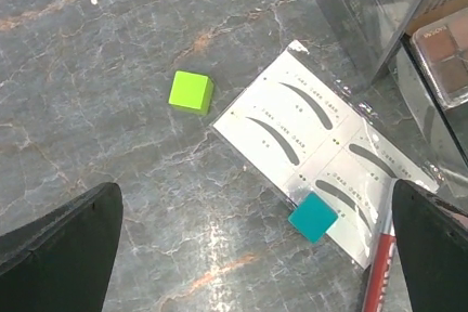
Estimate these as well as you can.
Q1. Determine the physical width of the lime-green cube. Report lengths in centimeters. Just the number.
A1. 3.0

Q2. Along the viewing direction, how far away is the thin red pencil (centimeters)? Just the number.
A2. 31.5

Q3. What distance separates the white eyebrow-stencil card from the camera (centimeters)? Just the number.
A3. 34.4

